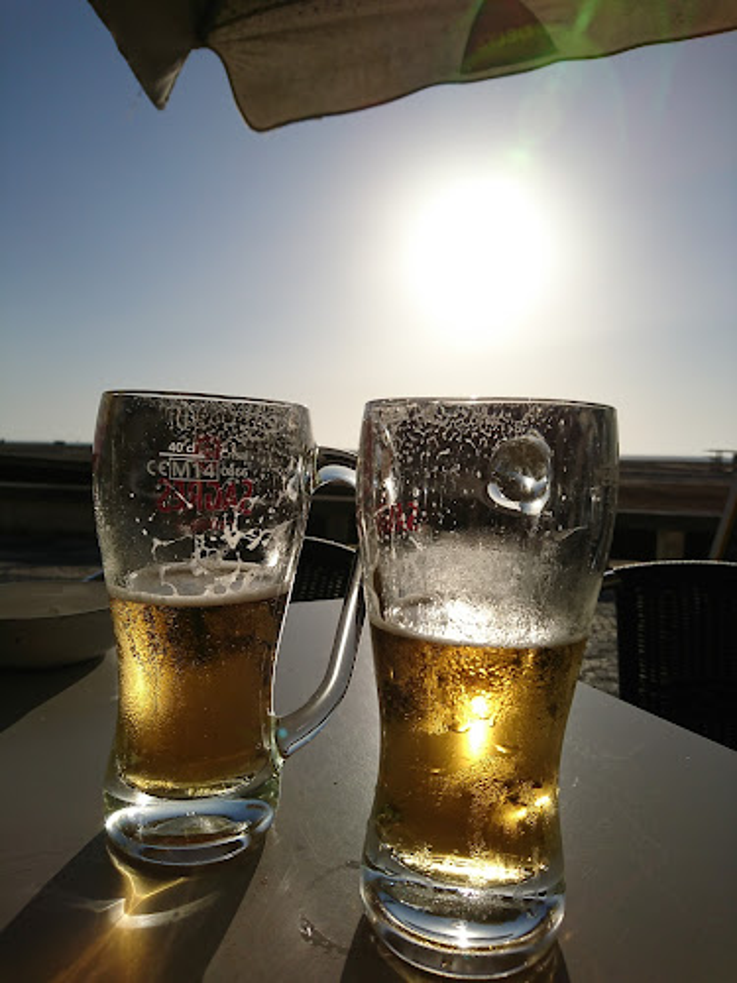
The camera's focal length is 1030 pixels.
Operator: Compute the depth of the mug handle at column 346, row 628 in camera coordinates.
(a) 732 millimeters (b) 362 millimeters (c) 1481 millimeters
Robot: b
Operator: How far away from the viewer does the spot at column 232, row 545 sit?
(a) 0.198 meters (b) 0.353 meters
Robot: b
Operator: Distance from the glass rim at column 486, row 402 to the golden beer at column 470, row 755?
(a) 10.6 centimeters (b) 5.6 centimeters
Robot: a
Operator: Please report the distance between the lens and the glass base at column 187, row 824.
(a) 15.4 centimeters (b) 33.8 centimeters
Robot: b
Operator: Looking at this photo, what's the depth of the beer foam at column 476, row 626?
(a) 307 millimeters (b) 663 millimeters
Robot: a
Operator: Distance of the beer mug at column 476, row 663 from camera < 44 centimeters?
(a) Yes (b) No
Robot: a
